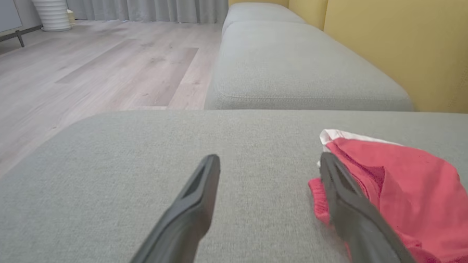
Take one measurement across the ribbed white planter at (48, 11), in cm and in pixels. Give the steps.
Real size ≈ 29.9 cm
Edge pixels: (38, 15), (66, 5)
Apparent size = √((66 - 38)² + (15 - 5)²) = 30 px
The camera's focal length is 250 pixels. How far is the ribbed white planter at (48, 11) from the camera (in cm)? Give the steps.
Depth = focal length × real size / apparent size = 250 × 29.9 / 30 = 249.2 cm
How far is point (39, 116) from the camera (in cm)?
113.8
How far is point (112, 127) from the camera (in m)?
0.401
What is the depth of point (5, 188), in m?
0.281
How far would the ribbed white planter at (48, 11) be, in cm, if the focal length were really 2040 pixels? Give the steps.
Depth = focal length × real size / apparent size = 2040 × 29.9 / 30 = 2033.2 cm
